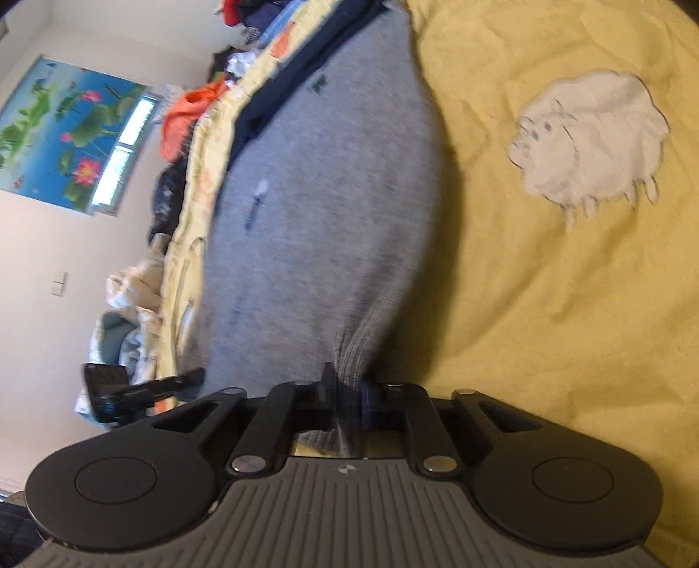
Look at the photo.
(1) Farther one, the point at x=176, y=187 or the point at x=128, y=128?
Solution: point at x=128, y=128
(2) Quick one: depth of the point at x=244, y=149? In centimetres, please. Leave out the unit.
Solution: 46.2
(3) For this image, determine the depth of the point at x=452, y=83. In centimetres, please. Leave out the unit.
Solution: 15.6
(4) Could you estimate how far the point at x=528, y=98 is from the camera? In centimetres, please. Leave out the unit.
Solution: 11.4
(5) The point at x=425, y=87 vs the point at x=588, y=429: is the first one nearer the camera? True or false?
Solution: False.
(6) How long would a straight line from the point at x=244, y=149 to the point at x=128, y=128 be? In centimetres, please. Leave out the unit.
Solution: 241.6
